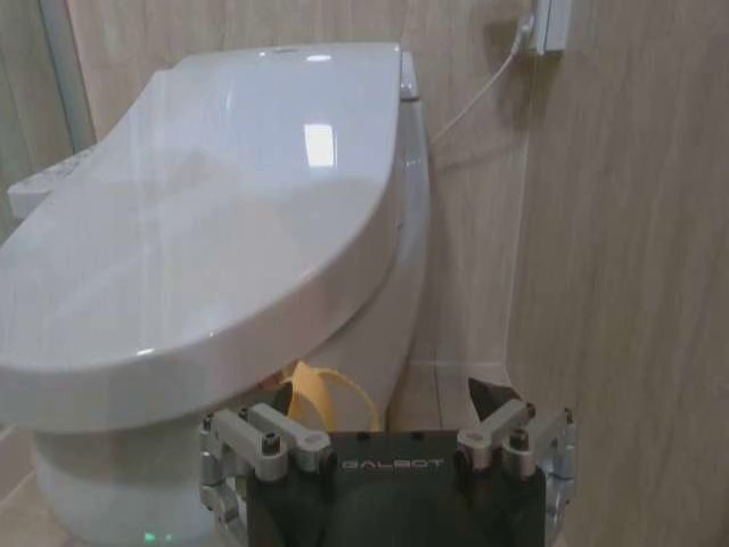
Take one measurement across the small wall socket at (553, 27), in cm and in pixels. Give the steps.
Real size ≈ 5.6 cm
Edge pixels: (534, 25), (568, 29)
Size in pixels = √((568 − 534)² + (29 − 25)²) = 34 px
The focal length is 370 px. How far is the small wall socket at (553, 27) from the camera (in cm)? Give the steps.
Depth = focal length × real size ÷ size in pixels = 370 × 5.6 ÷ 34 = 60.9 cm
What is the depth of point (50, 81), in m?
0.812
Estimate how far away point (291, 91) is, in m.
0.469
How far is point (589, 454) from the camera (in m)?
0.482
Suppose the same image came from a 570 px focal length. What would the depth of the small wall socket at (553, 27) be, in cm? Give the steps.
Depth = focal length × real size ÷ size in pixels = 570 × 5.6 ÷ 34 = 93.9 cm
